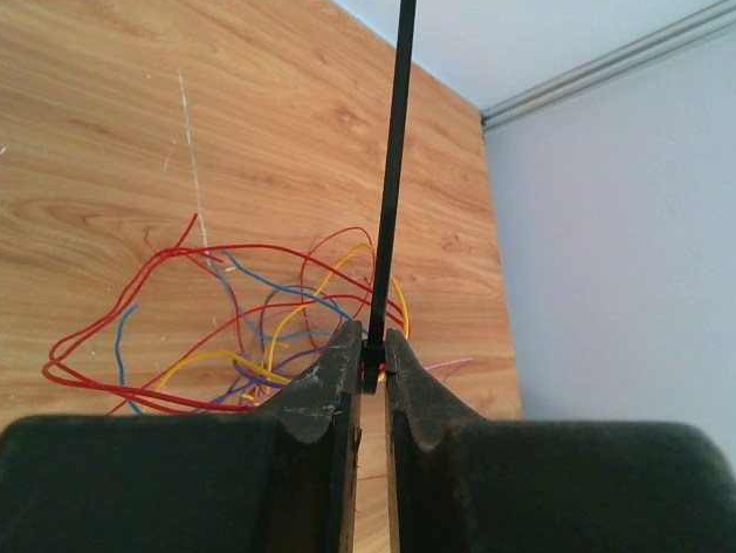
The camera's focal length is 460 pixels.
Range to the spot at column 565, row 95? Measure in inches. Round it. 32 in
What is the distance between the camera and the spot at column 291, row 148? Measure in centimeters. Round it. 46 cm
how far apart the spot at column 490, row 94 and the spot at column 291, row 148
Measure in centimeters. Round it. 52 cm
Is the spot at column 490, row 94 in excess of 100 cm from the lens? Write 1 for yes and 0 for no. 0
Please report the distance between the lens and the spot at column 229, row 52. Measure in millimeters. 427 mm
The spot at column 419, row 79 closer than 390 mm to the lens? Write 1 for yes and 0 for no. 0
